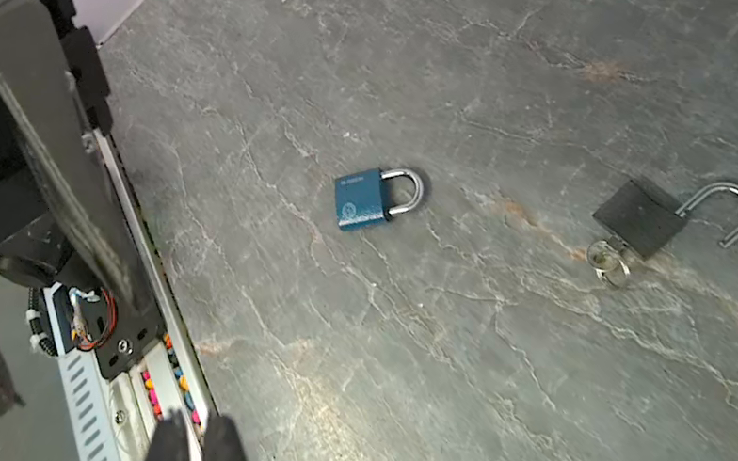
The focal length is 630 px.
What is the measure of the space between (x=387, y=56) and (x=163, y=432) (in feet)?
1.480

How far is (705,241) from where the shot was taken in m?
0.403

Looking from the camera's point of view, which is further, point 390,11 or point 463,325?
point 390,11

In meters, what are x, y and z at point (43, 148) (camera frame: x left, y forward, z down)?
(0.074, 0.133, -0.016)

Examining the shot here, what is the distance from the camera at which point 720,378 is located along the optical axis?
0.387 metres

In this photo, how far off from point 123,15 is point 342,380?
19.49 inches

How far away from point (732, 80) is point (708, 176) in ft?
0.181

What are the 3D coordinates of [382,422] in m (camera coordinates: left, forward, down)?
(-0.002, 0.442, 0.108)

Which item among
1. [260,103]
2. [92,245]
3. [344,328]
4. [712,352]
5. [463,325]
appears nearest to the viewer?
[92,245]

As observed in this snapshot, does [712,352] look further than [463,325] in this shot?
No

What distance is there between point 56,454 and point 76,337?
3.52 inches

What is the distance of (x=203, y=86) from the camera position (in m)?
0.589

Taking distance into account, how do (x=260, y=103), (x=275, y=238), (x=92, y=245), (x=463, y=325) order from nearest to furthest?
(x=92, y=245) → (x=463, y=325) → (x=275, y=238) → (x=260, y=103)

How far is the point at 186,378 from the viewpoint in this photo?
508 millimetres

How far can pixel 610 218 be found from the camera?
41.0 cm

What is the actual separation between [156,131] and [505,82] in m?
0.324

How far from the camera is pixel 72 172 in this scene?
13.3 centimetres

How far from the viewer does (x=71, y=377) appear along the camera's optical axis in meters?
0.552

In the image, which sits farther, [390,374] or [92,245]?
[390,374]

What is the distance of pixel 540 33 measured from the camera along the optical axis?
0.468 m

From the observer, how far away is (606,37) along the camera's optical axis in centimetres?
45.1

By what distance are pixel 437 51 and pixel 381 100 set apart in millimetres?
53

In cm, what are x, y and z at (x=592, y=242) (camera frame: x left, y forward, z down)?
(-12.0, 42.4, 0.1)
